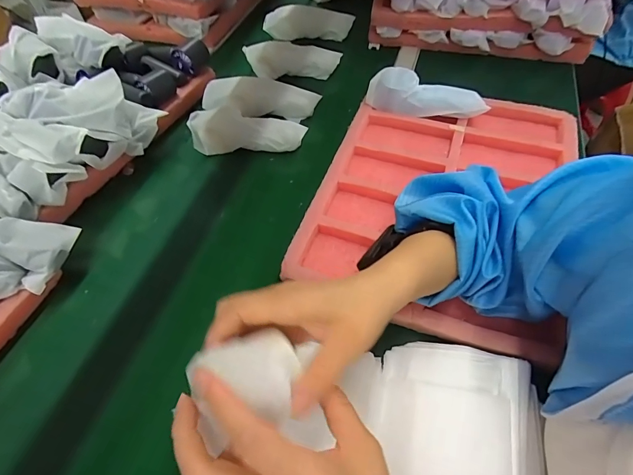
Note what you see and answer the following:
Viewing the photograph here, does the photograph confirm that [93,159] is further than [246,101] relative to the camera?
No

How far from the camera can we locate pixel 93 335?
46.4 cm

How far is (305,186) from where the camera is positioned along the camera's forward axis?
59.6 cm

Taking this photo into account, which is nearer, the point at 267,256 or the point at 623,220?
the point at 623,220

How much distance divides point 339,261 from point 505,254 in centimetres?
19.4

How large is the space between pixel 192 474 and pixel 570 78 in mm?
939

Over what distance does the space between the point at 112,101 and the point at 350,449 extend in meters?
0.578

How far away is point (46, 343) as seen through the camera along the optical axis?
458 mm

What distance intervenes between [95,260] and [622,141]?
1.476 m

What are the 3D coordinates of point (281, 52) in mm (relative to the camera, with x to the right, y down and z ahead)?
(-69, -364, 728)

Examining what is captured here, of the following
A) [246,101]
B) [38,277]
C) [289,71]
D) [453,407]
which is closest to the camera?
[453,407]

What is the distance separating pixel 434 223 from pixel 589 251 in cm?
12.9

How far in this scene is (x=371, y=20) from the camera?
768mm

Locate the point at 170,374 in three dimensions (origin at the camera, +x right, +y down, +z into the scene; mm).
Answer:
(-199, 187, 505)

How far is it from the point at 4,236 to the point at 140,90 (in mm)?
326

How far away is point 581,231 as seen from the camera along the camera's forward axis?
275 millimetres

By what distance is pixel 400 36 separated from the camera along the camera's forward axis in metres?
0.775

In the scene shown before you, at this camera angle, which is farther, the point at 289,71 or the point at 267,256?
the point at 289,71

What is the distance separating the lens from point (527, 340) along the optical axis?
1.267 ft

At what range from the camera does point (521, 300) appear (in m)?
0.395

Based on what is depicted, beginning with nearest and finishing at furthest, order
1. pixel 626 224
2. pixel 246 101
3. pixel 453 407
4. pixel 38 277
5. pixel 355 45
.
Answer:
pixel 626 224
pixel 453 407
pixel 38 277
pixel 246 101
pixel 355 45

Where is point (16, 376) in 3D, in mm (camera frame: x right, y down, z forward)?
(-358, 166, 442)

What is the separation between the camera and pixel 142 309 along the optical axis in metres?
0.492
